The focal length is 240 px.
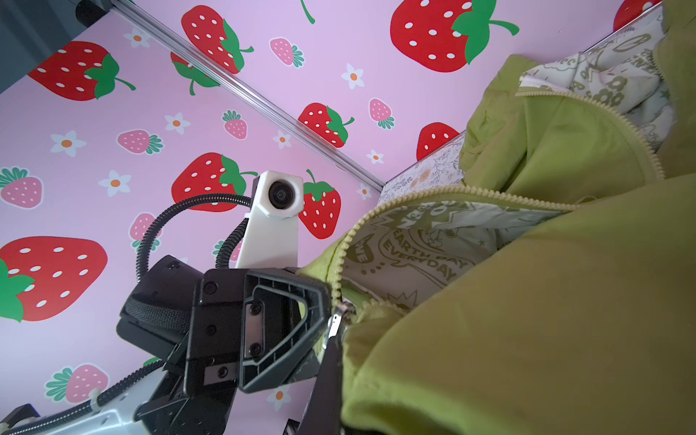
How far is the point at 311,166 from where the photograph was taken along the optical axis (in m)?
0.85

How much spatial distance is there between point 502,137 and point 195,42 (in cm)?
86.7

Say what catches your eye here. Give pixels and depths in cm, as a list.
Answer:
- silver slider [335,322]: 10.6 cm

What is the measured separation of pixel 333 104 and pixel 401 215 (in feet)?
2.11

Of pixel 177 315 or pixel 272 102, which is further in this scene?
pixel 272 102

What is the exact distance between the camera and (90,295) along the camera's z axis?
1.790ft

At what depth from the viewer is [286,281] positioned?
0.13 metres

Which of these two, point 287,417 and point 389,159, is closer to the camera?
point 287,417

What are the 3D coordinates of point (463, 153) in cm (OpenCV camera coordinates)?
(22.5, -10.3, 45.9)

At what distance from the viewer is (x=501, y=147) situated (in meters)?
0.30

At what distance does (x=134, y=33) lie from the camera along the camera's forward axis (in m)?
0.71

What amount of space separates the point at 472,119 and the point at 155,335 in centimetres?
54.7

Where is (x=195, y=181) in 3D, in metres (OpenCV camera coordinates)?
(-0.419, -0.083, 0.689)

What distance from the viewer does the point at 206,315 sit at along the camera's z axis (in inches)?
5.92

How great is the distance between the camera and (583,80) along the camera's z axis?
0.26m

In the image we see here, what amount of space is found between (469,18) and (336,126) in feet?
1.43

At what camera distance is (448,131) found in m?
0.64

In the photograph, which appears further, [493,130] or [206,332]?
[493,130]
